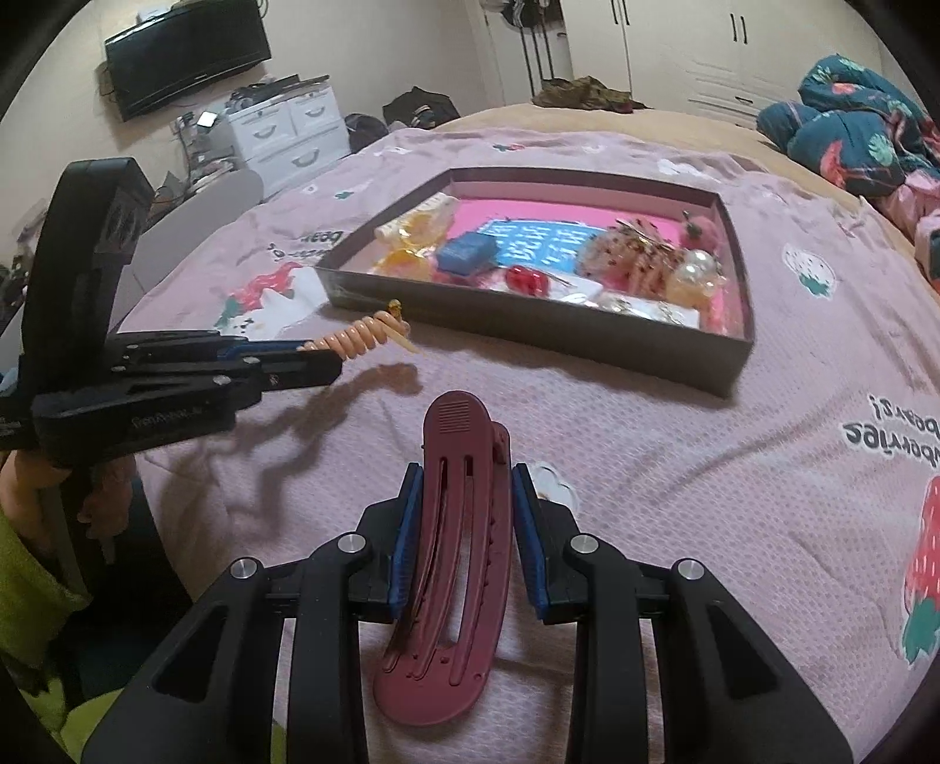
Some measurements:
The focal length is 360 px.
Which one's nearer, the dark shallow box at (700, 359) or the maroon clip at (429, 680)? the maroon clip
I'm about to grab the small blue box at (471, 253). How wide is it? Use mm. 41 mm
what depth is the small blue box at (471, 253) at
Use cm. 24.7 cm
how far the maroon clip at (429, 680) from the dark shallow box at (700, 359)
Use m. 0.177 m
